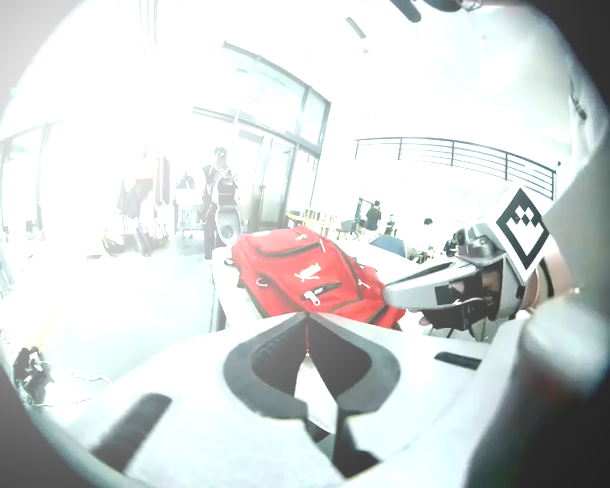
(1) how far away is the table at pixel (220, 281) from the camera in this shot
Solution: 0.33 metres
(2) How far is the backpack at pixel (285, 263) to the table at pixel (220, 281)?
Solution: 0.17 metres
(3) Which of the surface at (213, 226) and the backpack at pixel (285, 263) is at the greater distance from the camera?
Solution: the surface at (213, 226)
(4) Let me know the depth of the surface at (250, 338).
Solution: 0.06 metres
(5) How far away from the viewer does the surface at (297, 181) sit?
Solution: 3.66 metres
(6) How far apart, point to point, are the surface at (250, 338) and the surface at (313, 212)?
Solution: 2.88 metres
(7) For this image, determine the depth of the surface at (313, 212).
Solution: 2.85 metres
